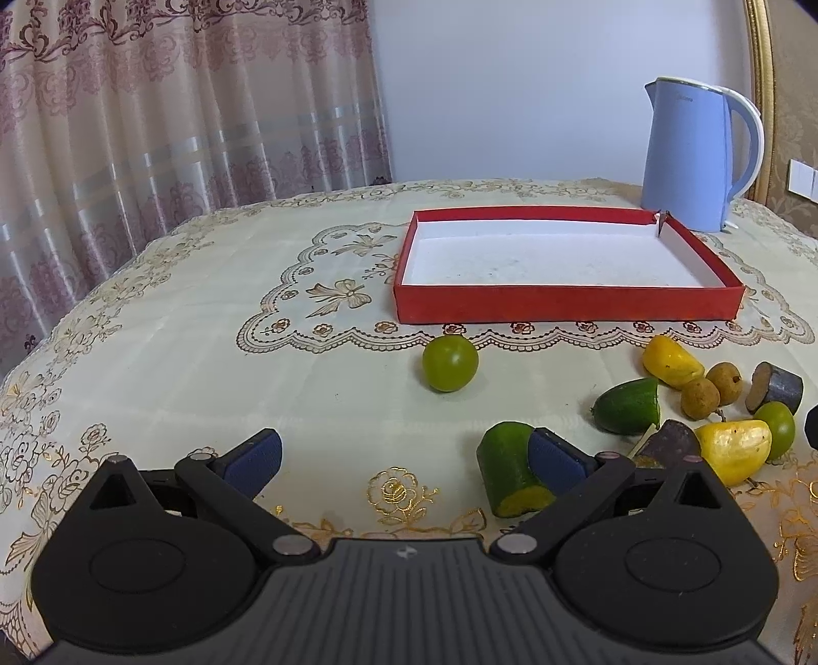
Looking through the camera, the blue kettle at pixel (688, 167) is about 39.6 cm away.
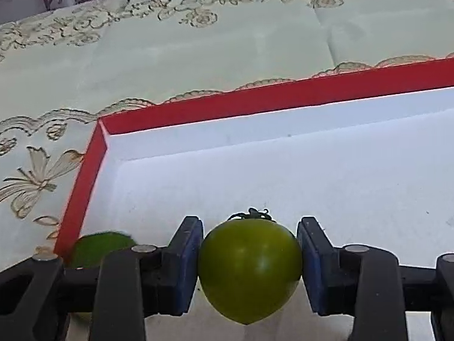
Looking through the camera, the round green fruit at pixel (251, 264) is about 12.3 cm away.
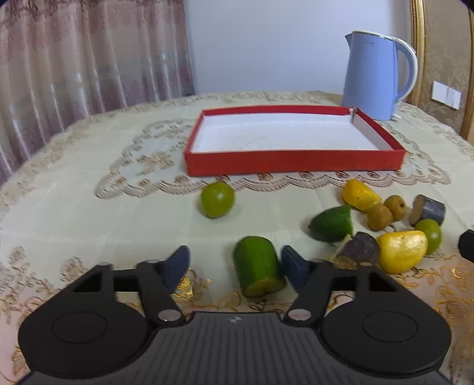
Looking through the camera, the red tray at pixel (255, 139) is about 34.9 cm away.
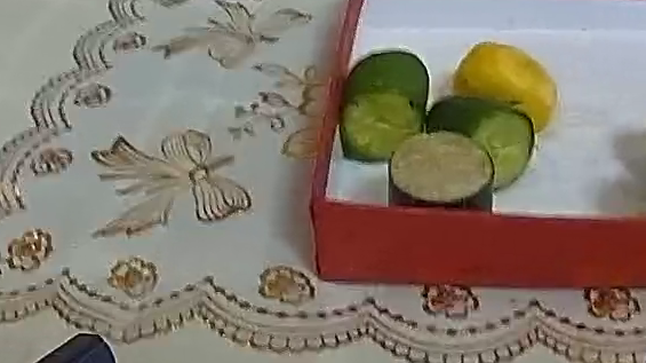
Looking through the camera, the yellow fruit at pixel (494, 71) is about 33.4 cm away.
